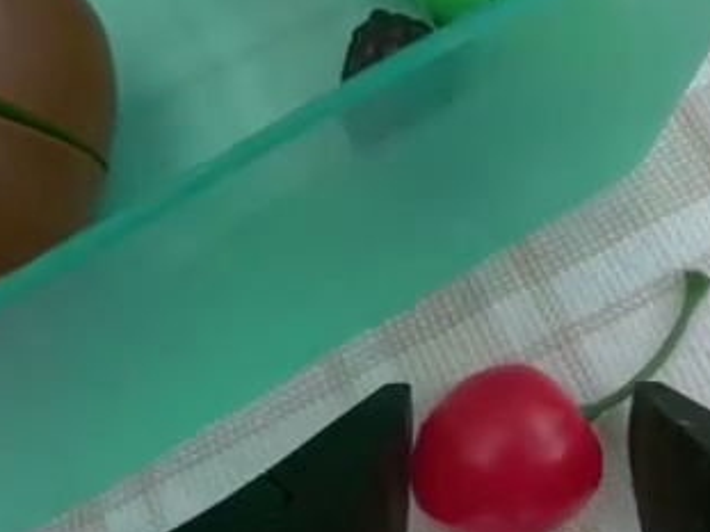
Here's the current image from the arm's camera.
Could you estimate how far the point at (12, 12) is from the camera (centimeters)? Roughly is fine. approx. 12 centimetres
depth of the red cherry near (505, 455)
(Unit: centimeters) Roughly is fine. approx. 9 centimetres
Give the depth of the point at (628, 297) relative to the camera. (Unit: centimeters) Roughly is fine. approx. 12 centimetres
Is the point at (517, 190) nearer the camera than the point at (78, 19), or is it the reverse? the point at (517, 190)
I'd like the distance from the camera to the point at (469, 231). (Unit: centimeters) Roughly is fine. approx. 11 centimetres
